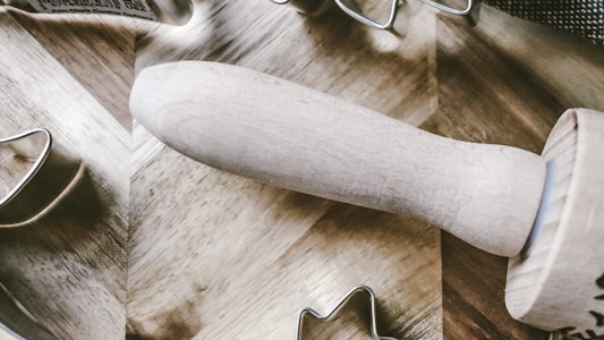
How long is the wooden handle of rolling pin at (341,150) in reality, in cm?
Approx. 8.9 centimeters
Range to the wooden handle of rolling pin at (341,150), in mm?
Approx. 204 millimeters
